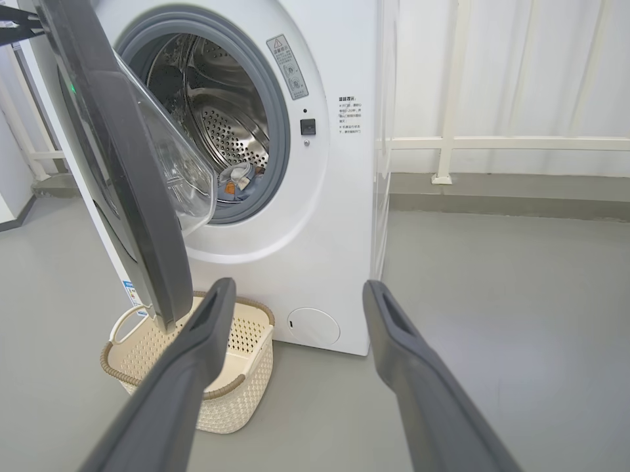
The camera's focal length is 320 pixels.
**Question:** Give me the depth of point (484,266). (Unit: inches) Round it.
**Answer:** 35 inches.

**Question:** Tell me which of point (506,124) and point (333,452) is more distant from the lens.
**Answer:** Point (506,124).

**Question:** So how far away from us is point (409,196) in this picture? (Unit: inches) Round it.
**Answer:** 46 inches.

